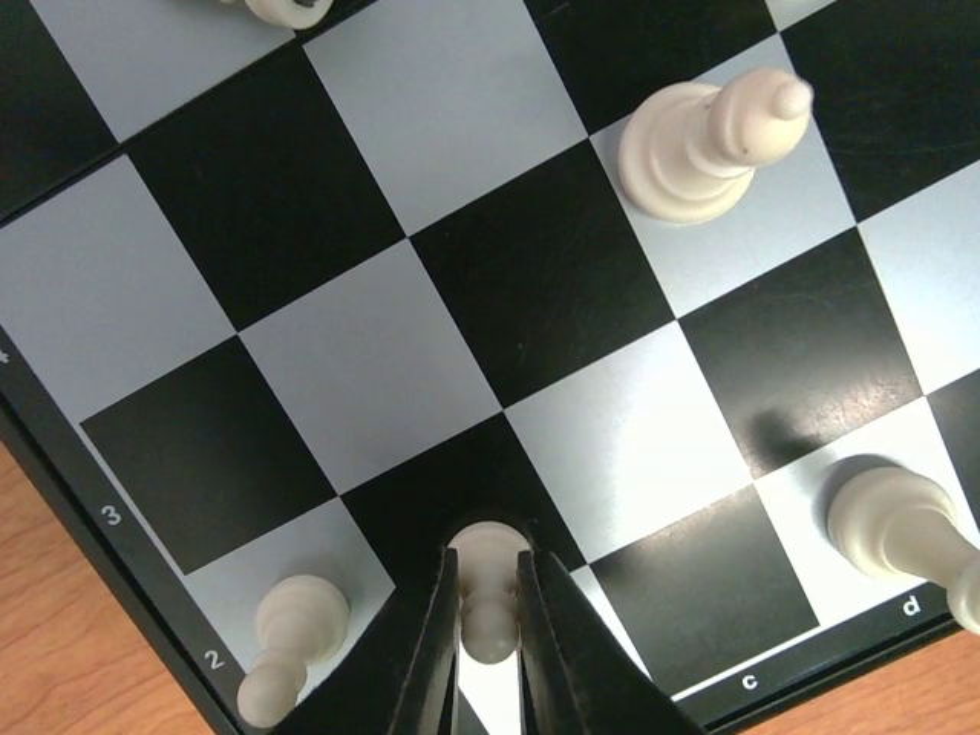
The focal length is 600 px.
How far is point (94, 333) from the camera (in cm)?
9.5
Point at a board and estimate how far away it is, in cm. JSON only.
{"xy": [342, 302], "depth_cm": 9.5}
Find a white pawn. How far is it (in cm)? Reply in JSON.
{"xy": [890, 519], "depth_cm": 9.2}
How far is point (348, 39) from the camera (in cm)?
8.7
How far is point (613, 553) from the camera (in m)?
0.10
